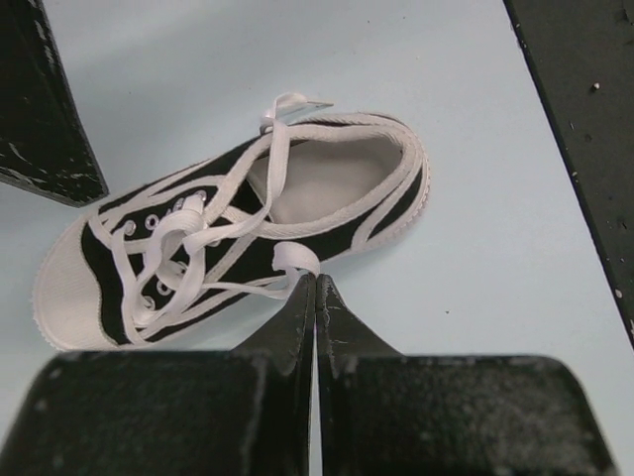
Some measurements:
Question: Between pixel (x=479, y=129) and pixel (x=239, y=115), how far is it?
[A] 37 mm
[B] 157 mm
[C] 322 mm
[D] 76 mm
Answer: [B] 157 mm

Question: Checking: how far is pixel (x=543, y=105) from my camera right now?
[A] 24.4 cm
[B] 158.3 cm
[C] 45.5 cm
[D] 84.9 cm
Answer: [A] 24.4 cm

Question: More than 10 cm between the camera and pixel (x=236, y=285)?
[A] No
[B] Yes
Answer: [B] Yes

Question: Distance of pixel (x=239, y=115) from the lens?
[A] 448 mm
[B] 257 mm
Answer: [B] 257 mm

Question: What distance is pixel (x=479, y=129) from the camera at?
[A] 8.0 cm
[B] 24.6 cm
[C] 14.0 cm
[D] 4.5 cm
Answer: [B] 24.6 cm

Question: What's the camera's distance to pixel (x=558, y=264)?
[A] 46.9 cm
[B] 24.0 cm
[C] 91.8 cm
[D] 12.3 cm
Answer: [B] 24.0 cm

